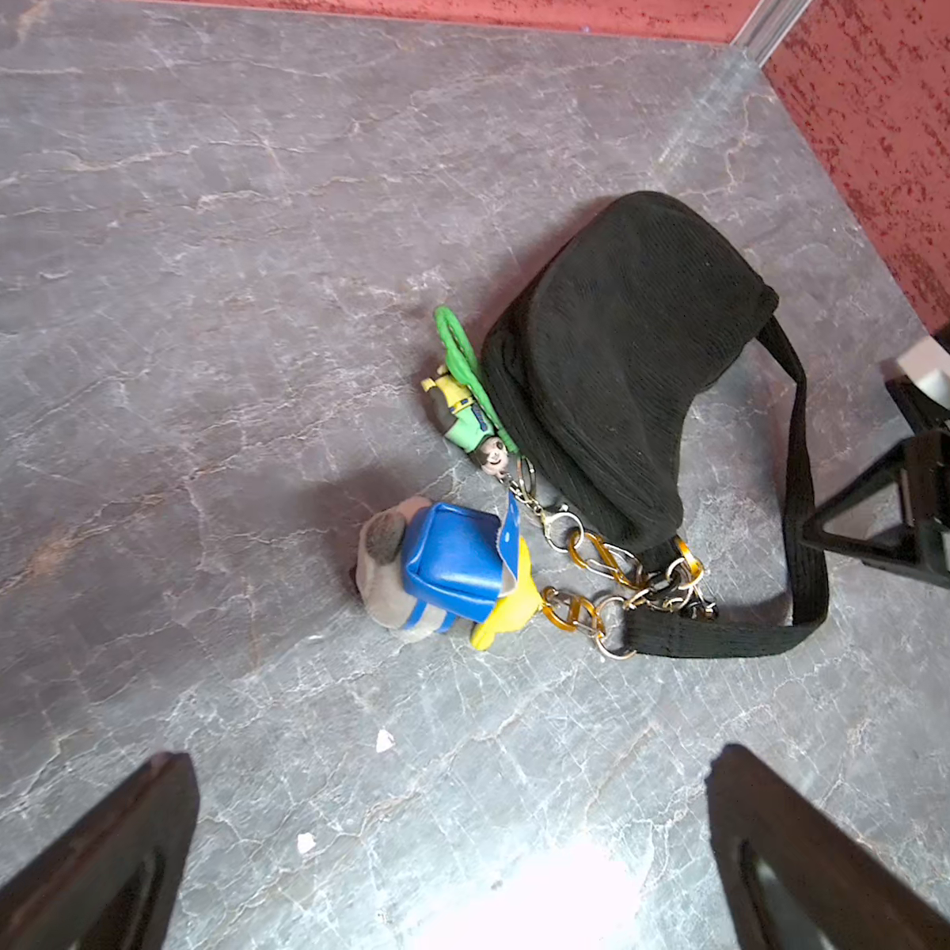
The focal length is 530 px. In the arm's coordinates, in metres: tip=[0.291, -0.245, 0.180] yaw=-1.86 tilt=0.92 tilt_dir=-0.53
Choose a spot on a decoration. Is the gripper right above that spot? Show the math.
Decoration: pixel (451, 566)
Spot straight below the gripper: (338, 743)
Error right in the image ≈ 0.033 m
Error up in the image ≈ 0.063 m
Image right, in the arm's axes = (cos(yaw), sin(yaw)) = (cos(-1.86), sin(-1.86)) = (-0.285, -0.958)
Image up, in the arm's axes = (-sin(yaw), cos(yaw)) = (0.958, -0.285)
Move = error right × image right + error up × image up = 0.033 × (-0.285, -0.958) + 0.063 × (0.958, -0.285) = (0.051, -0.050) m
New position = tip + move = (0.291, -0.245) + (0.051, -0.050) = (0.342, -0.295) m
Distance to move = √(0.051² + (-0.050)²) = 0.071 m
Lined up (within 0.02 m)? 0.071 ≥ 0.02, so no
